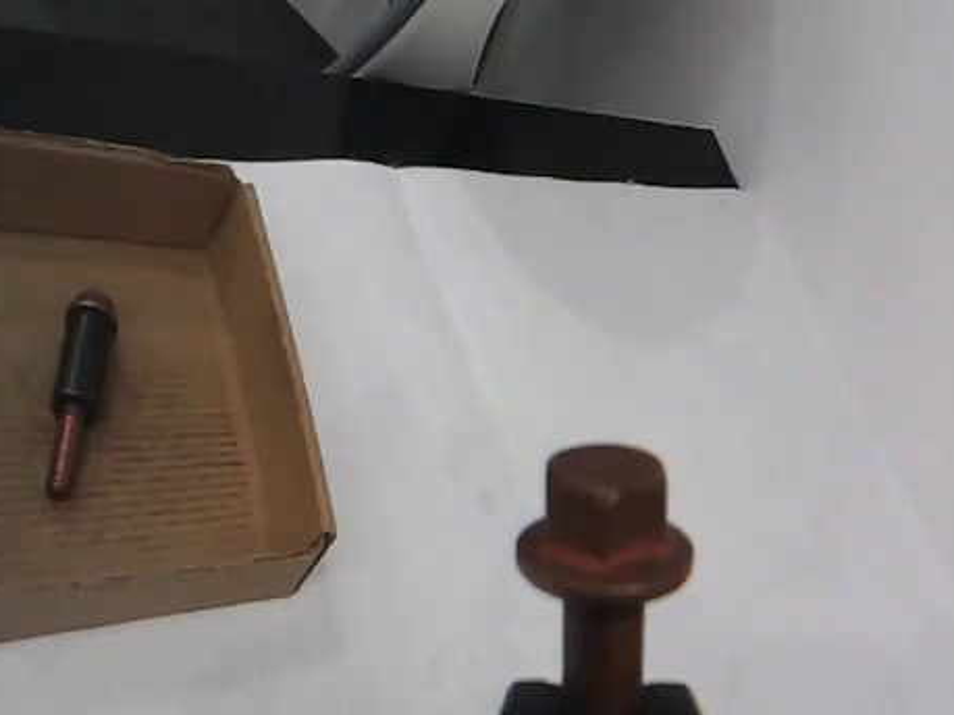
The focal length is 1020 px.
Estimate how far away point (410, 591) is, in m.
0.393
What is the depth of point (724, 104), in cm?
66.1
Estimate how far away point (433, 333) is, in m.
0.454
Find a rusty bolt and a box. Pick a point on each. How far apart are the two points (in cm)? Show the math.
Rusty bolt: at (605, 545), depth ~ 9.8 cm
Box: at (279, 343), depth ~ 36.7 cm
Offset in the image plane ~ 12.2 cm
Depth offset = 36.7 - 9.8 = 26.9 cm
Distance = sqrt(offset in the image plane**2 + depth offset**2) = sqrt(12.2**2 + 26.9**2) = 29.5 cm
